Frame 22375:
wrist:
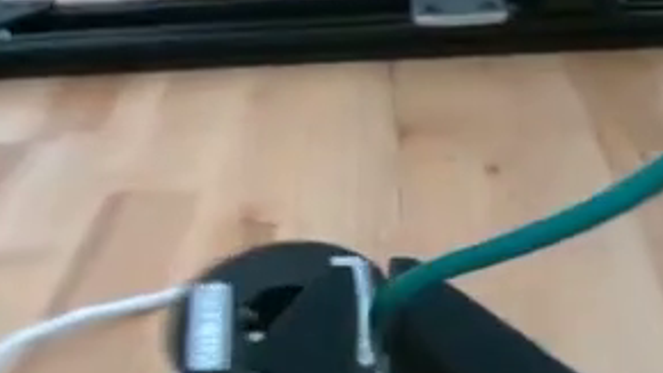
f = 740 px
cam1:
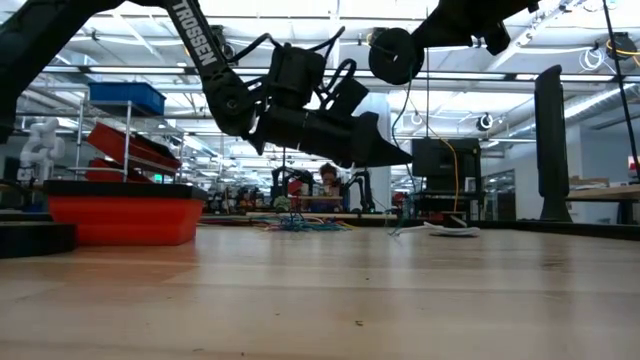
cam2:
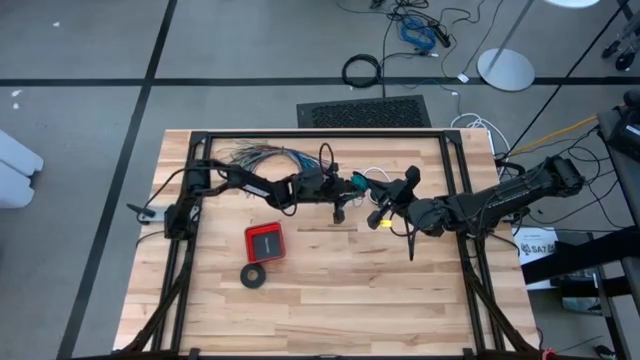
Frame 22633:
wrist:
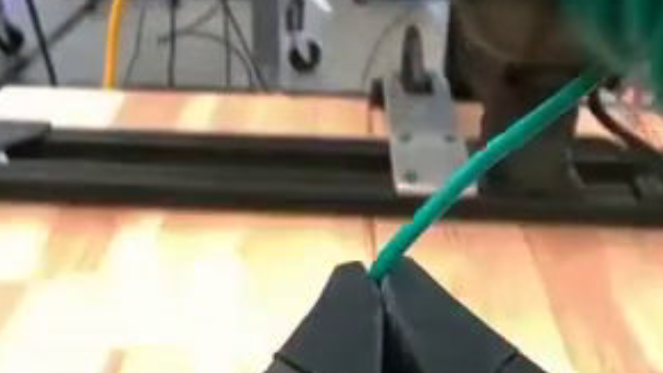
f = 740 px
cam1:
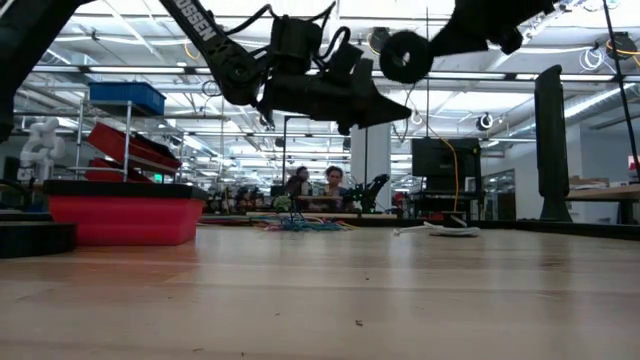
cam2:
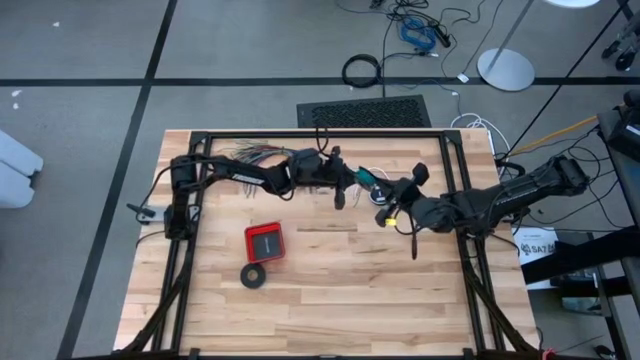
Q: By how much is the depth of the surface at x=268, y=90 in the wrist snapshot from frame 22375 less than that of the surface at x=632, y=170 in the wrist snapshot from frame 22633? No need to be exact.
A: 8 cm
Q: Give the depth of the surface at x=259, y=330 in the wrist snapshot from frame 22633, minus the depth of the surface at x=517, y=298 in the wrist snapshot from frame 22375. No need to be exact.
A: 11 cm
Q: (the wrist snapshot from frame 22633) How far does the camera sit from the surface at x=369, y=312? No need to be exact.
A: 9 cm
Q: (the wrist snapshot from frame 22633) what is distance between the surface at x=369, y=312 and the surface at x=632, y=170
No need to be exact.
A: 44 cm
